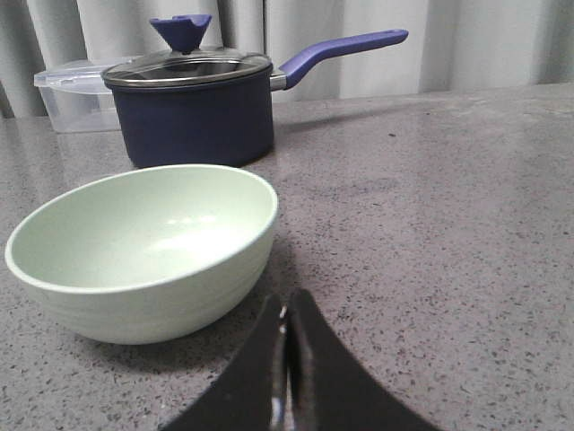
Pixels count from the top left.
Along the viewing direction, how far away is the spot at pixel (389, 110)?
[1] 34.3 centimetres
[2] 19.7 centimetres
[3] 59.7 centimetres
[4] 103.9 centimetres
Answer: [3]
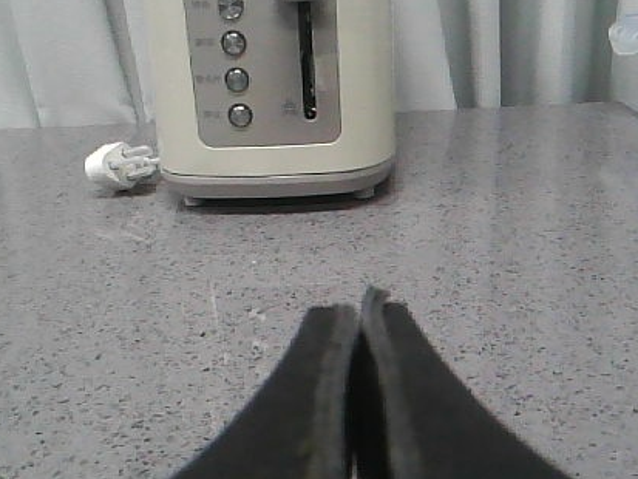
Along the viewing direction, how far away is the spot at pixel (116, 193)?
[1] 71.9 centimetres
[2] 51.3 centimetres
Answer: [2]
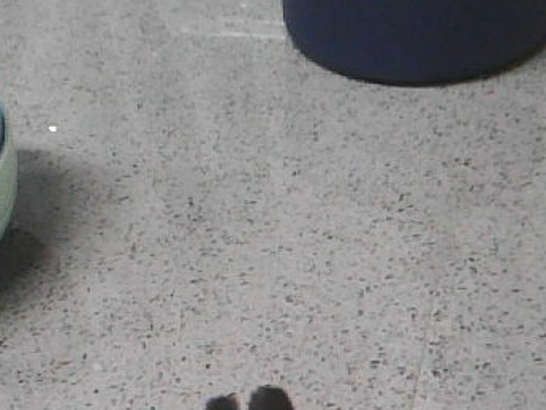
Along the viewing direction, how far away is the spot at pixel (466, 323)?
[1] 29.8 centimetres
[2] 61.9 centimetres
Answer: [1]
